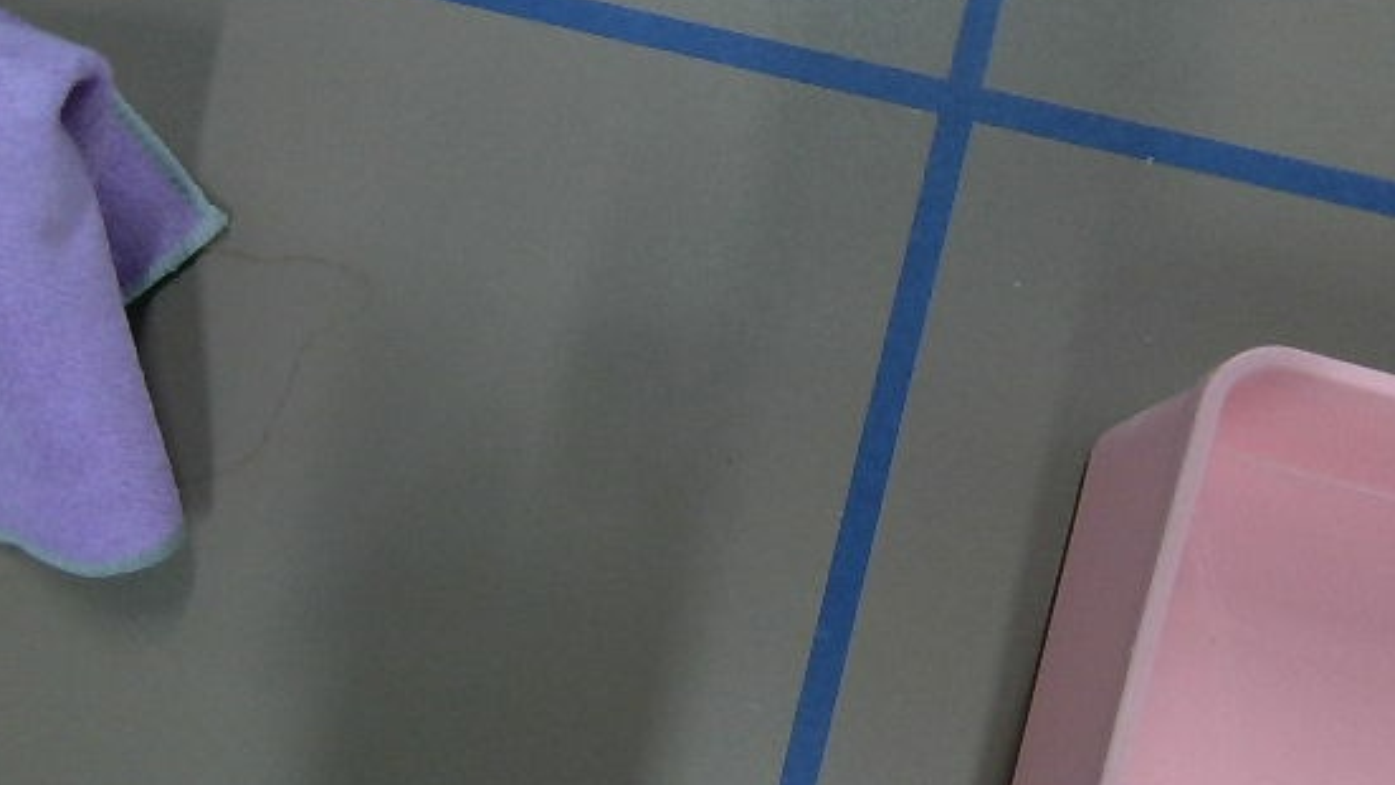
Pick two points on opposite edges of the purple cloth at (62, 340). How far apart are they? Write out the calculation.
Physical span ~ 13.5 cm
Edge pixels: (62, 41), (62, 565)
Span in the image = 565 - 41 = 524 px
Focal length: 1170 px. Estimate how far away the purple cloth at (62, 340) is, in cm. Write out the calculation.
Distance = focal length * physical span / span in the image = 1170 * 13.5 / 524 = 30.1 cm
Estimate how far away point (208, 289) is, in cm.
34.1
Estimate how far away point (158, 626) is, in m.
0.335
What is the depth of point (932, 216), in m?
0.335
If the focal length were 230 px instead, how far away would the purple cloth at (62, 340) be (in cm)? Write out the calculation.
Distance = focal length * physical span / span in the image = 230 * 13.5 / 524 = 5.9 cm
